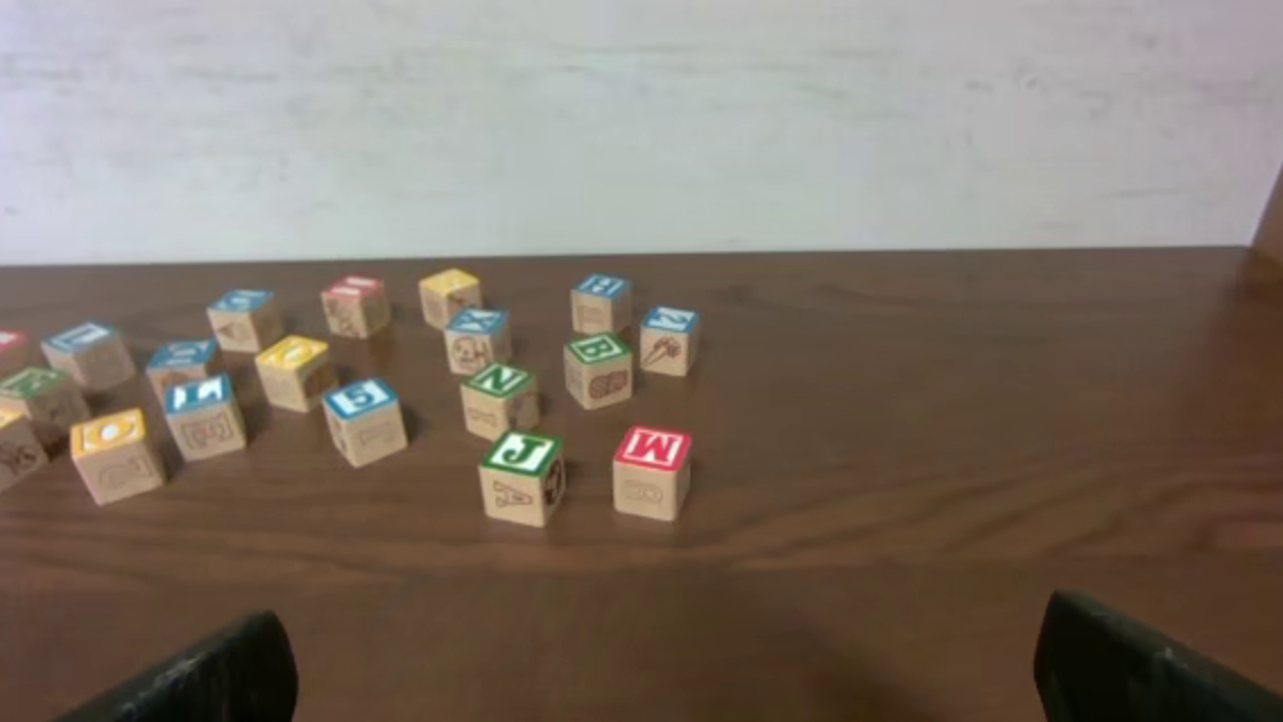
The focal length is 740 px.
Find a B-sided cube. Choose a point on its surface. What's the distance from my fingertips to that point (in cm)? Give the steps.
Where the fingertips would meet: pixel (647, 673), depth ~ 9.5 cm
B-sided cube: pixel (523, 467), depth ~ 32.7 cm
Forward = object depth - fingertip depth = 32.7 - 9.5 = 23.2 cm
Right of the fingertips ~ -5.5 cm
Down from the fingertips ~ -0.6 cm
Straight-line distance = sqrt(forward**2 + right**2 + down**2) = sqrt(23.2**2 + (-5.5)**2 + (-0.6)**2) = 23.9 cm
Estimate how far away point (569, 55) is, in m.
0.533
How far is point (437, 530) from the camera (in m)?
0.337
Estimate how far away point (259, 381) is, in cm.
44.3
